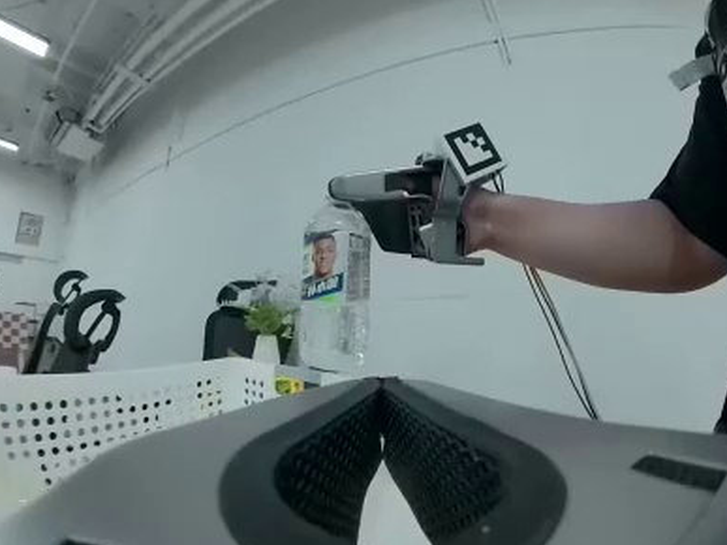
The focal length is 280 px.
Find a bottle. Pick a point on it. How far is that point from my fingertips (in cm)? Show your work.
Where the fingertips would meet: at (397, 369), depth ≈ 11.0 cm
Bottle: at (337, 292), depth ≈ 27.0 cm
Forward = object depth - fingertip depth = 27.0 - 11.0 = 16.0 cm
Right of the fingertips ≈ -4.8 cm
Down from the fingertips ≈ -0.2 cm
Total distance = sqrt(forward^2 + right^2 + down^2) = sqrt(16.0^2 + (-4.8)^2 + (-0.2)^2) = 16.7 cm
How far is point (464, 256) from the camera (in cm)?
30.0
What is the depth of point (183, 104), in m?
2.161
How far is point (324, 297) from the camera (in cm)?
27.2
